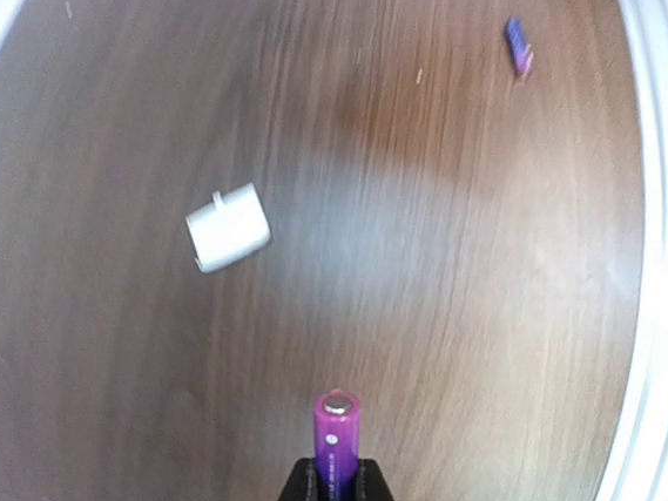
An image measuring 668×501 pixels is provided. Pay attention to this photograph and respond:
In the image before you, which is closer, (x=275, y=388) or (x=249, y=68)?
(x=275, y=388)

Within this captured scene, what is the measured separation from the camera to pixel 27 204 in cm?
28.6

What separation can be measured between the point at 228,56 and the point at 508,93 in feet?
0.65

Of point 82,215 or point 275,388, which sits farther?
point 82,215

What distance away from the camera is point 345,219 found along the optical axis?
0.745 ft

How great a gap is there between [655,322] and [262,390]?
0.24 meters

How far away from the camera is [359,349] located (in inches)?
8.45

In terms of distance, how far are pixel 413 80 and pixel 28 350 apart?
0.37 metres

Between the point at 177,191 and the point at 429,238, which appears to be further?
the point at 177,191

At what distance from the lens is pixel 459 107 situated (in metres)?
0.23

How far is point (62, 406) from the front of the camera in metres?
0.25

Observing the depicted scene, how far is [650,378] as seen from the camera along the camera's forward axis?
17.8cm

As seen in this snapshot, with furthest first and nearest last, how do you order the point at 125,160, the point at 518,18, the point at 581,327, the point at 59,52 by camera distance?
the point at 59,52 → the point at 125,160 → the point at 518,18 → the point at 581,327

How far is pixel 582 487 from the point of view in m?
0.18

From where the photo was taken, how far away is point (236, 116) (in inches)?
9.94

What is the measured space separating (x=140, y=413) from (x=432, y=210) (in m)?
0.23

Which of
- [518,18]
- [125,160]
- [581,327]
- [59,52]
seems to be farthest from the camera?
[59,52]

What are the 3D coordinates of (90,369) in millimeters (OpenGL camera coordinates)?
(-181, -86, -247)

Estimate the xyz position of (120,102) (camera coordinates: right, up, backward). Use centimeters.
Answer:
(-17.4, 12.3, -27.8)

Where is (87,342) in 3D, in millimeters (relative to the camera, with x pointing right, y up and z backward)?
(-184, -66, -250)

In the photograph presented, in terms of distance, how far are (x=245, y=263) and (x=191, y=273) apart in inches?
1.51

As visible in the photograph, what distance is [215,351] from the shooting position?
0.23m

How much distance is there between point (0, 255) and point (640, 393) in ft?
1.72
